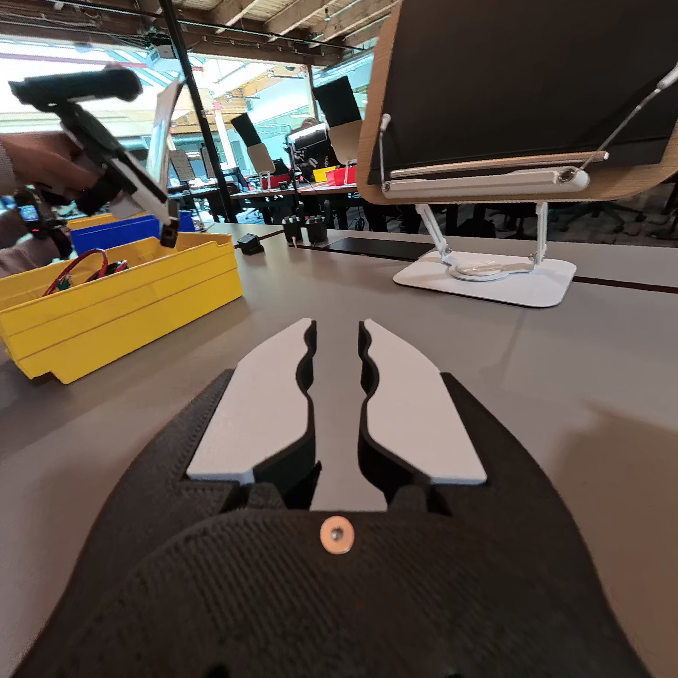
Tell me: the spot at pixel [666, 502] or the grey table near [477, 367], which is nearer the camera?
spot at pixel [666, 502]
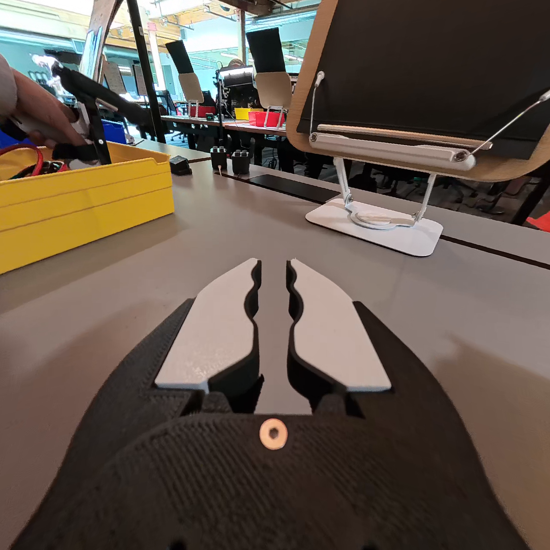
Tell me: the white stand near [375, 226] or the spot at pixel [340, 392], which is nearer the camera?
spot at pixel [340, 392]
